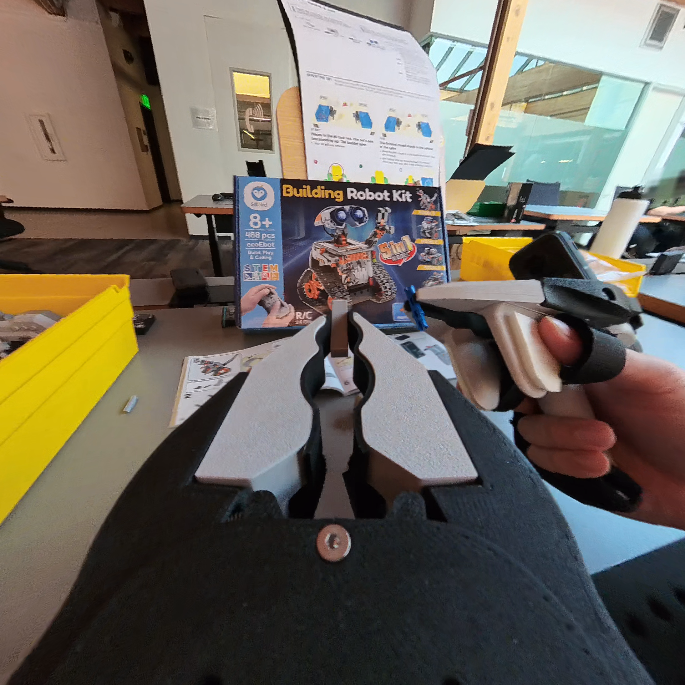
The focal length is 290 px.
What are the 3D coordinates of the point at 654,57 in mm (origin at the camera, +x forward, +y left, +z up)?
(4098, -4454, 4057)

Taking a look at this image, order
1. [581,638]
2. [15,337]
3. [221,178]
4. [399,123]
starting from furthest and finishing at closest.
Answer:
[221,178] > [399,123] > [15,337] > [581,638]

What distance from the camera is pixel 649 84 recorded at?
169.57 inches

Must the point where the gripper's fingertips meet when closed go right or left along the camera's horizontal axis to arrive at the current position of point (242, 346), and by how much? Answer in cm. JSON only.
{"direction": "left", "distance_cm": 14.2}

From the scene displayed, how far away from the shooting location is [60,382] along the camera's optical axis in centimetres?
24.3

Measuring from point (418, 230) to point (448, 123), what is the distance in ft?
14.90

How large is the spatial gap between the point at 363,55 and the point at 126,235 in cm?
499.7

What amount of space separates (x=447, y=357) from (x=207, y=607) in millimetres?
409

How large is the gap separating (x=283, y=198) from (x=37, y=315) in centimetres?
32.4

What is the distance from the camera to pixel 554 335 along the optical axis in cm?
13.9

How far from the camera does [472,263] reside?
0.71 metres

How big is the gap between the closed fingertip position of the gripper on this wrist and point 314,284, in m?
0.27

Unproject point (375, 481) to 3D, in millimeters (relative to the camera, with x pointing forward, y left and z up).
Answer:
(73, -8, -35)

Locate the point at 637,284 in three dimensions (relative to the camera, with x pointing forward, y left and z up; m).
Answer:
(0.559, -0.573, 0.113)

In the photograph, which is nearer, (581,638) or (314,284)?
(581,638)

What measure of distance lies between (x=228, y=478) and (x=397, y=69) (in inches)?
28.03

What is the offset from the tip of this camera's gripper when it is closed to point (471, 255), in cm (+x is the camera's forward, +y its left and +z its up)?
(55.6, -31.8, 19.9)

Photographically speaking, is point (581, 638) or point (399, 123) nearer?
point (581, 638)

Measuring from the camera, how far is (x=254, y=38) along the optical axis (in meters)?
3.36

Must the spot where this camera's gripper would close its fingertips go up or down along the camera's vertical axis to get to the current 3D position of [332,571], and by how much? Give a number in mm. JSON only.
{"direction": "down", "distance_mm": 52}

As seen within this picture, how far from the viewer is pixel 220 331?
44.9 cm

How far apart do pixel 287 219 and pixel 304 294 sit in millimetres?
114

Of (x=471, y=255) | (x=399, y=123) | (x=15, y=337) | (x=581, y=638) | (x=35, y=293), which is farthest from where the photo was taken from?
(x=471, y=255)

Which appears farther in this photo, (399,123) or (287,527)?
(399,123)

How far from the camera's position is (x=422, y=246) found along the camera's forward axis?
1.470 ft

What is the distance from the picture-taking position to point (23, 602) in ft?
0.54

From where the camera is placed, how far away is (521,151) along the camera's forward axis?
4.29m
